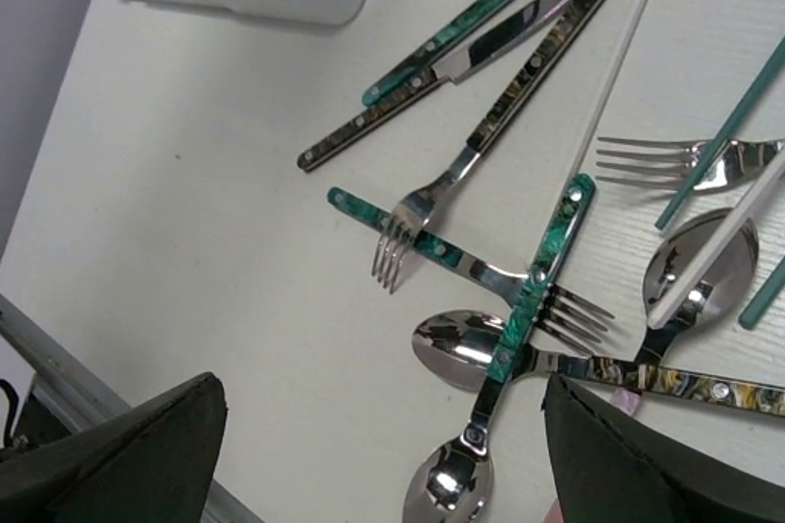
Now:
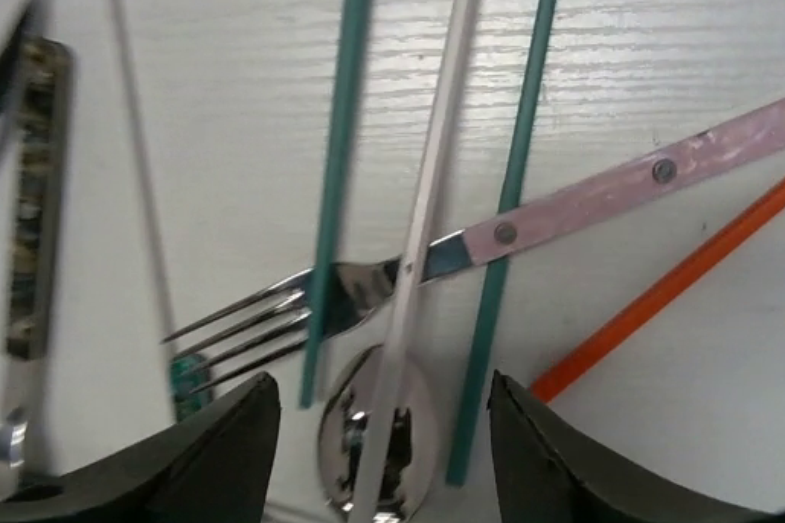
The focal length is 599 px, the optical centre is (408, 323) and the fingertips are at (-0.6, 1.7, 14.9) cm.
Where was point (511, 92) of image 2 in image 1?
out of view
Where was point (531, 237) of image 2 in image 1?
out of view
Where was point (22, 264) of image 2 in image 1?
[511, 91]
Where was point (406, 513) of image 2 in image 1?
[689, 329]
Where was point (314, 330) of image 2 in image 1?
[690, 181]
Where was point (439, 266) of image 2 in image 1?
out of view
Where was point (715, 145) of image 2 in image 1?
out of view
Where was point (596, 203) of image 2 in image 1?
out of view
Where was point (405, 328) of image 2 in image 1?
[759, 195]
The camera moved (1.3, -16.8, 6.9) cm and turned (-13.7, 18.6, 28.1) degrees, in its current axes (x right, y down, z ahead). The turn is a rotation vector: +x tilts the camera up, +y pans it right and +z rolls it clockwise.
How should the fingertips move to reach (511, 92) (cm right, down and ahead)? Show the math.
In image 1: out of view, so can't triangulate
Depth ~ 17.6 cm
Right of the camera = (x - centre x) * depth / focal length = (511 - 408) * 17.6 / 599 = 3.0 cm
Down from the camera = (y - centre y) * depth / focal length = (92 - 323) * 17.6 / 599 = -6.8 cm
From the fingertips = (right, down, depth) - fingertips = (3.0, -6.8, 17.6) - (-0.6, 1.7, 14.9) = (3.6, -8.5, 2.7) cm
Would the fingertips close on that exact spot? no
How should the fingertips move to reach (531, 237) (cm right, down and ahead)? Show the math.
In image 1: out of view, so can't triangulate
Depth ~ 17.5 cm
Right of the camera = (x - centre x) * depth / focal length = (531 - 408) * 17.5 / 599 = 3.6 cm
Down from the camera = (y - centre y) * depth / focal length = (237 - 323) * 17.5 / 599 = -2.5 cm
From the fingertips = (right, down, depth) - fingertips = (3.6, -2.5, 17.5) - (-0.6, 1.7, 14.9) = (4.2, -4.2, 2.6) cm
Would the fingertips close on that exact spot? no
